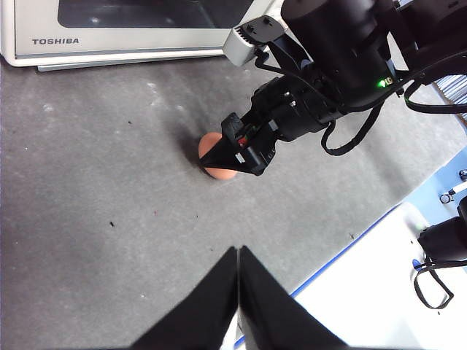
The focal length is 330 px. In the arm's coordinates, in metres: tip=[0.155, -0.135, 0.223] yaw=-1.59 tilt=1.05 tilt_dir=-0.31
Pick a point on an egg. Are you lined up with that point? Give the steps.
Egg: pixel (210, 142)
Going straight down, the gripper lands at: (130, 344)
Error right in the image ≈ 0.043 m
Error up in the image ≈ 0.202 m
Image right, in the arm's axes = (cos(yaw), sin(yaw)) = (cos(-1.59), sin(-1.59)) = (-0.019, -1.000)
Image up, in the arm's axes = (-sin(yaw), cos(yaw)) = (1.000, -0.019)
Move = error right × image right + error up × image up = 0.043 × (-0.019, -1.000) + 0.202 × (1.000, -0.019) = (0.201, -0.047) m
Goal = tip + move = (0.155, -0.135) + (0.201, -0.047) = (0.356, -0.182) m
Length of the move = √(0.201² + (-0.047)²) = 0.206 m
Lined up (within 0.02 m)? 0.206 ≥ 0.02, so no
